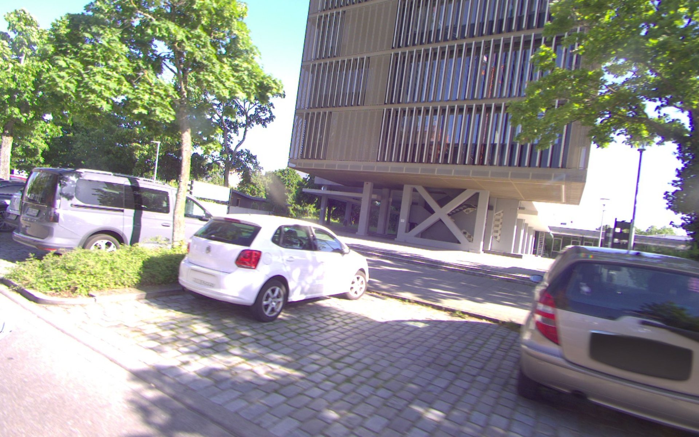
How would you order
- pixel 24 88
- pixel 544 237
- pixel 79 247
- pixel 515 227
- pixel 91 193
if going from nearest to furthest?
1. pixel 79 247
2. pixel 91 193
3. pixel 24 88
4. pixel 515 227
5. pixel 544 237

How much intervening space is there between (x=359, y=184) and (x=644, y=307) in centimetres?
2988

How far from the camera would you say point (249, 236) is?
5.02 meters

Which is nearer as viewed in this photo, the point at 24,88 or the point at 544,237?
the point at 24,88

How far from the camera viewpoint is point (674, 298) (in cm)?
299

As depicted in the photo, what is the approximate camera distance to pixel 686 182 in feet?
32.9

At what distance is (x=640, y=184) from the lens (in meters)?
11.9

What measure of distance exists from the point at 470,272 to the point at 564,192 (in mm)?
12526

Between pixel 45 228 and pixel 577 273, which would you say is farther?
pixel 45 228

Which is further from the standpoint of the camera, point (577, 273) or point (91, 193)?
point (91, 193)

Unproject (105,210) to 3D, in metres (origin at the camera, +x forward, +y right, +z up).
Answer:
(6.98, -4.78, 0.33)

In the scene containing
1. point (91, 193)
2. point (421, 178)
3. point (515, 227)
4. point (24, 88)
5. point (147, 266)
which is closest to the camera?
point (147, 266)

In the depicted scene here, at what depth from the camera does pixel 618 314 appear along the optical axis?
3.04 metres

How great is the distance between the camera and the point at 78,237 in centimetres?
660

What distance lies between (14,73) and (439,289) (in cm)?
1417

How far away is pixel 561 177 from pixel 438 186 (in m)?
9.10

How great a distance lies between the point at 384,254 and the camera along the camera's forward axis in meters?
15.4

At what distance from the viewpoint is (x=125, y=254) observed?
6101 mm

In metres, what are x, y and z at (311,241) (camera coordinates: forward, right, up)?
(5.95, -0.65, -0.22)

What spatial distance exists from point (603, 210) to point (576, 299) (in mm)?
25524

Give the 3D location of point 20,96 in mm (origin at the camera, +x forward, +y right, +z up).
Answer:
(11509, -10600, 4060)

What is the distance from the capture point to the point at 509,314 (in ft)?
23.6

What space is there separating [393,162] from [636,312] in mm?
21274
